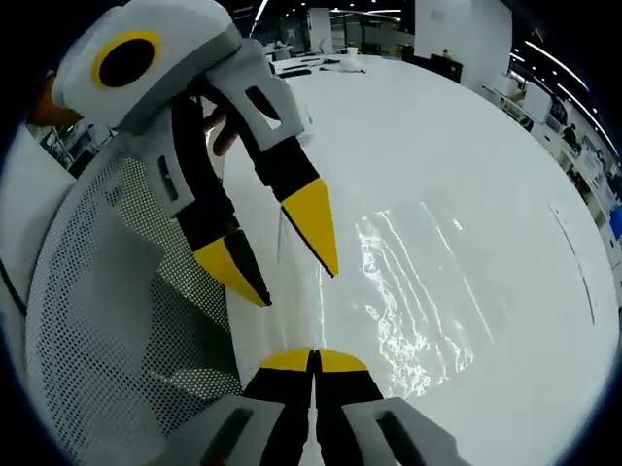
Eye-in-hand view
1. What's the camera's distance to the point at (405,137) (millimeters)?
278mm.
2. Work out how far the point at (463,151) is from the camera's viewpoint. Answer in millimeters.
259mm.
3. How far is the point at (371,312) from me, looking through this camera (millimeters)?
154mm.
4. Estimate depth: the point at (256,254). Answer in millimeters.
189mm.
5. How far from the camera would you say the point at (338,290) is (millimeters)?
166mm.
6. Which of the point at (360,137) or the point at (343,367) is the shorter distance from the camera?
The point at (343,367).
